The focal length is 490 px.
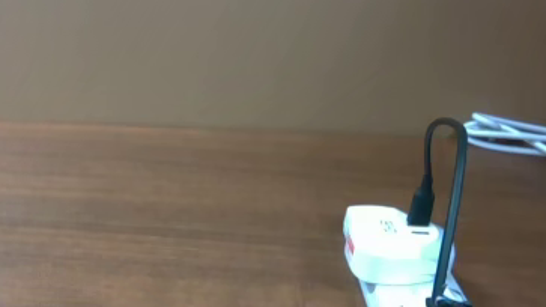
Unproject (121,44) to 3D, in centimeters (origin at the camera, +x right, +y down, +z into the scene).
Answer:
(-18.9, -13.6, 58.5)

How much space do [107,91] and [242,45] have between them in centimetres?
18.4

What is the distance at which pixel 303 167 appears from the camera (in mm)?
566

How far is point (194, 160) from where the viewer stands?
560 mm

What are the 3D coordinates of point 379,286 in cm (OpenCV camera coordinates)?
(7.3, 9.4, 36.3)

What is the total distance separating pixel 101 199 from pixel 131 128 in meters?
0.176

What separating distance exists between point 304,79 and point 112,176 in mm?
273

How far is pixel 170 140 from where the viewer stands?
1.966 feet

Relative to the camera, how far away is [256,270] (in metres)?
0.400

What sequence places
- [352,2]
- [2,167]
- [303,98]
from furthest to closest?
[303,98], [352,2], [2,167]

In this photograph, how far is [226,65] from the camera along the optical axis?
61.2cm

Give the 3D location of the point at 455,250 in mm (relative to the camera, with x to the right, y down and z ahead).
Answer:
(155, 84, 456)

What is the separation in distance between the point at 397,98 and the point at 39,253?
18.52 inches

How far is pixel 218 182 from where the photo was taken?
51.9 centimetres

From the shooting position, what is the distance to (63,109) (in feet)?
2.017

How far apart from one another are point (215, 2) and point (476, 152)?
0.369 m

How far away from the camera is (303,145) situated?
62.0cm

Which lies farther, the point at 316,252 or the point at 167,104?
the point at 167,104

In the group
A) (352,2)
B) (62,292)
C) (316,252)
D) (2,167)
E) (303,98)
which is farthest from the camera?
(303,98)

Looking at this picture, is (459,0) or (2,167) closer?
(2,167)

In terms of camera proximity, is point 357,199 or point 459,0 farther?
point 459,0

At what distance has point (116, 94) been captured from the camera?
613mm

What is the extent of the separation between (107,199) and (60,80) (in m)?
0.222
